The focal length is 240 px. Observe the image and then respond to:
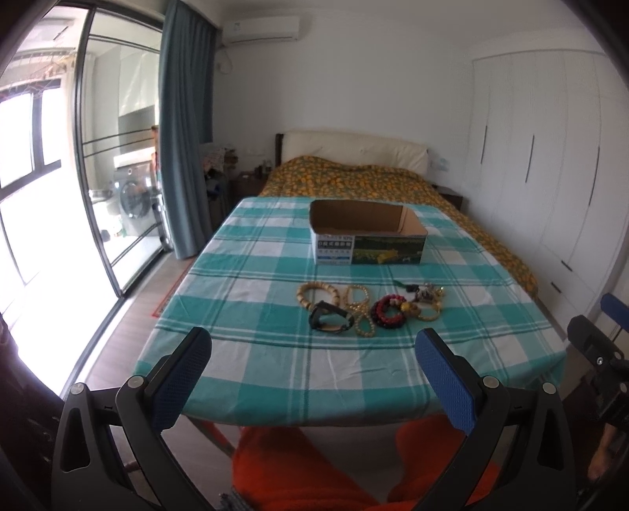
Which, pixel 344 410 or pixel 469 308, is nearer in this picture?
pixel 344 410

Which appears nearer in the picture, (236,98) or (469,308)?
(469,308)

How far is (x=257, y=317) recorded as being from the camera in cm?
41.4

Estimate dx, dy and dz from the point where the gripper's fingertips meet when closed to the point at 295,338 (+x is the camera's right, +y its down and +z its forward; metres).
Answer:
(-0.026, 0.091, 0.250)

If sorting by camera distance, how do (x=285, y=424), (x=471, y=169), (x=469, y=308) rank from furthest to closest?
1. (x=471, y=169)
2. (x=469, y=308)
3. (x=285, y=424)

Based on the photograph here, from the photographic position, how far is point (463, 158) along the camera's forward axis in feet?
8.219

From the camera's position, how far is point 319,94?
2.210m

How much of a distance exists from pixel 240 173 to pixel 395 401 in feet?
9.220

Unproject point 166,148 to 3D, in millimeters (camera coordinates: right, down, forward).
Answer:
(-1116, -856, 1473)

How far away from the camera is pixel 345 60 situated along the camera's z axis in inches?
77.89

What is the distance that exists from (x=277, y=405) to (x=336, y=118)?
273.9 centimetres

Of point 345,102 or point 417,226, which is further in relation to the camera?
point 345,102

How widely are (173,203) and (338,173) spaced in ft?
5.051

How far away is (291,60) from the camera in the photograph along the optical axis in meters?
1.982

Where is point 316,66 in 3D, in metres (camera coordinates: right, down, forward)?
(0.044, -2.114, 2.029)

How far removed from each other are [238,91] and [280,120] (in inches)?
24.74

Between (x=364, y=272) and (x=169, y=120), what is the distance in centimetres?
183.7

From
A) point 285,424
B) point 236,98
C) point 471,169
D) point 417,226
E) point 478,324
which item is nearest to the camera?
point 285,424

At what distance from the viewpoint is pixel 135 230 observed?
2.144 m

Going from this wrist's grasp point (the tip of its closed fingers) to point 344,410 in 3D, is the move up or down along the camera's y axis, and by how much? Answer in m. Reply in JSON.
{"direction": "down", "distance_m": 0.161}

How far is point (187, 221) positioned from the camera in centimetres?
180.9

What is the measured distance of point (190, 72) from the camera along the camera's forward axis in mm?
1408

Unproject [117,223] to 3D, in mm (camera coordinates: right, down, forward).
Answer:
(-2265, -426, 2136)

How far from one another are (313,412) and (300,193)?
75.31 inches

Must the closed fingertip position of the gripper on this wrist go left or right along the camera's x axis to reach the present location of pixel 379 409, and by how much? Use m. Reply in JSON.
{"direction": "right", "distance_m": 0.089}

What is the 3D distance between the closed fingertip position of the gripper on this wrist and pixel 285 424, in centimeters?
22.4

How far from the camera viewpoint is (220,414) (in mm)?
256
